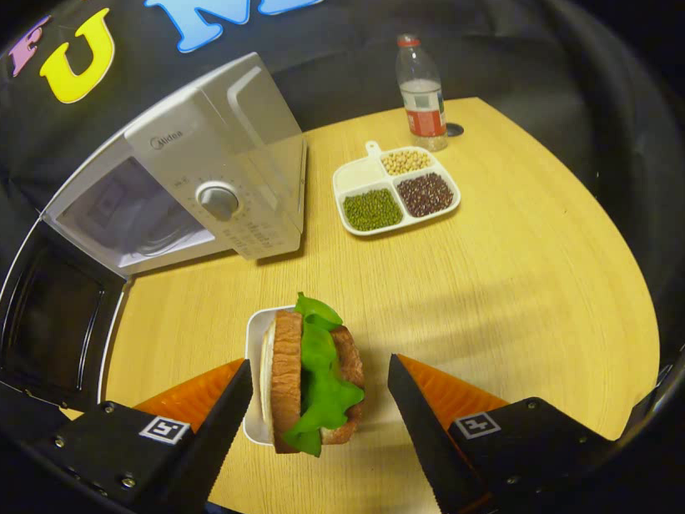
[request] Estimate how far the microwave seen at (198,186) lies from the point at (469,82) in the physical scene. (in centimetres)
[reply] 61.6 centimetres
[request] Estimate how far the small white plate seen at (254,336) lies from the upright bottle seen at (421,94) in the physical scene. (in centimetres)
[reply] 38.7 centimetres
[request] Estimate how far the point at (444,431) lies from the point at (363,284) in the physical scene. (in centimetres)
[reply] 21.7 centimetres
[request] Estimate how far the point at (424,122) lies from the divided white tray seen at (356,178) in the physical scene. (in centimetres)
[reply] 13.8 centimetres
[request] Estimate how far the point at (363,261) lies from the point at (400,209) in the physical scene. (in centimetres)
[reply] 8.4 centimetres
[request] What is the depth value of the microwave seen at (198,186) (centimetres)?
[reply] 21.5 centimetres
[request] Find which of the divided white tray seen at (356,178) and the upright bottle seen at (421,94) lies farther from the camera.
[reply] The divided white tray
[request] Tell me how far into the scene the small white plate seen at (254,336) sits, measured from the camera. (in centimetres)
[reply] 24.2 centimetres
